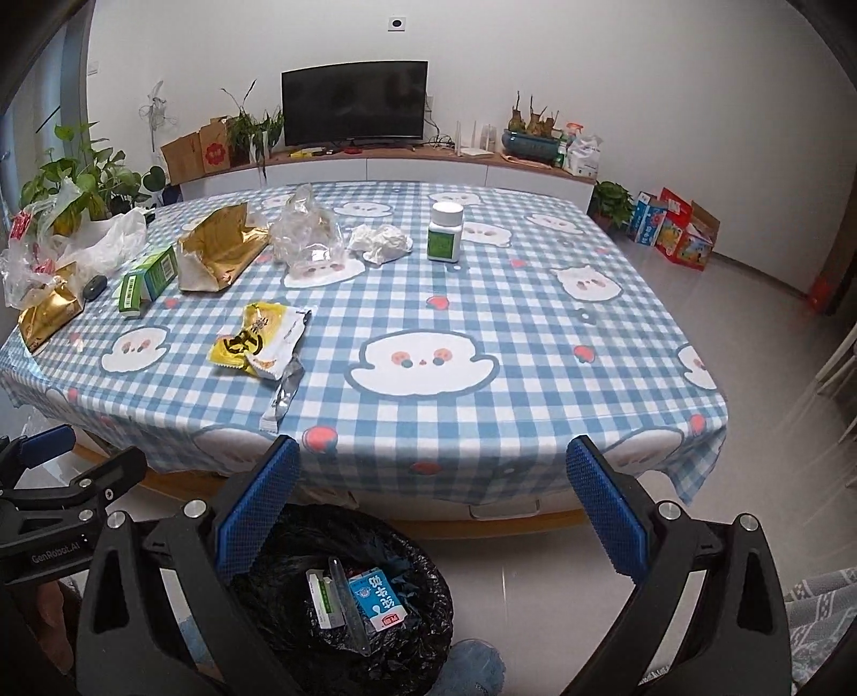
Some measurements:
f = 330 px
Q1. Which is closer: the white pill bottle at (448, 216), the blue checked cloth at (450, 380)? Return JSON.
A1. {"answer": "blue checked cloth"}

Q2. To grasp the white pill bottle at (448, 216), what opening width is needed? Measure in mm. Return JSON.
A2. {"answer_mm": 41}

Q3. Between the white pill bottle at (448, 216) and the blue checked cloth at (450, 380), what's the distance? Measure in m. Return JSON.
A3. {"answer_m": 0.203}

